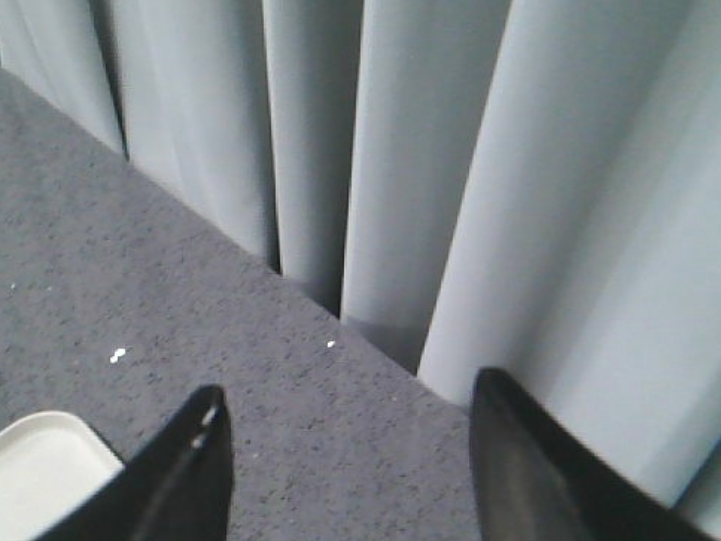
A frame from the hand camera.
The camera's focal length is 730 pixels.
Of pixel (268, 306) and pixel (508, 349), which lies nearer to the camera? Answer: pixel (508, 349)
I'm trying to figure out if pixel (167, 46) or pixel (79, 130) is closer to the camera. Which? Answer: pixel (167, 46)
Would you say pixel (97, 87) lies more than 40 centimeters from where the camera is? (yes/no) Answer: Yes.
